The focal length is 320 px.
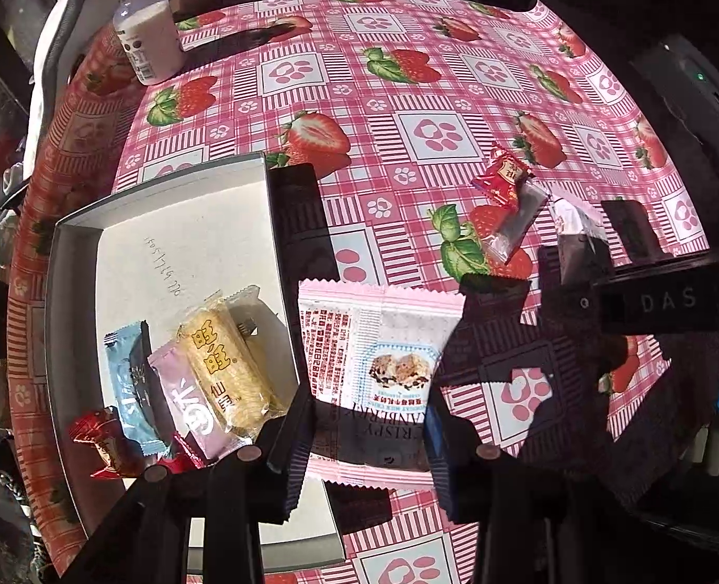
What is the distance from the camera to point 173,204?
0.783 ft

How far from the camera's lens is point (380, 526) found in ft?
0.623

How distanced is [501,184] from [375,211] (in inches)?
4.46

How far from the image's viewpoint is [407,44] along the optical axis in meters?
0.338

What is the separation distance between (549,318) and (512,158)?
0.488 ft

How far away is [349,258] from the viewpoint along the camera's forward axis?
9.56 inches

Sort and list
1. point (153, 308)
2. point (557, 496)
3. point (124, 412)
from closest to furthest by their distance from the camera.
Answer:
point (557, 496)
point (124, 412)
point (153, 308)

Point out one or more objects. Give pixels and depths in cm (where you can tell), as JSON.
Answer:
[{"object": "yellow rice-cracker pack", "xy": [225, 368], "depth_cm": 18.2}, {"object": "strawberry-print tablecloth", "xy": [426, 85], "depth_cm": 31.2}, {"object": "red snack", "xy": [502, 179], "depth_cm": 24.8}, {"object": "blue packet", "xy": [132, 388], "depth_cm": 18.2}, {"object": "pink-edged cranberry crisp packet", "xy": [380, 351], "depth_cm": 10.1}, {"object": "grey box", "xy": [77, 278]}]

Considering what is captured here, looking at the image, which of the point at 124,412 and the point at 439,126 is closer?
the point at 124,412

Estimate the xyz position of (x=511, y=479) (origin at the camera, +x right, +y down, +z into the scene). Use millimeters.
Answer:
(37, 46, 63)

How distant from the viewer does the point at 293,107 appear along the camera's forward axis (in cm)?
27.9

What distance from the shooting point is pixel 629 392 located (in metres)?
0.230

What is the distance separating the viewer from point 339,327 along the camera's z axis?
10.2 cm

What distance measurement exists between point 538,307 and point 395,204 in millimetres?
151

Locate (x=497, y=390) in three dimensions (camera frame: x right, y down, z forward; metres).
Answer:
(0.107, 0.075, 0.224)

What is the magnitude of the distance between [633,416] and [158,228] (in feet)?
1.603

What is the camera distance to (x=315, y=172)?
0.259 m

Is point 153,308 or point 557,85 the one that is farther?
point 557,85
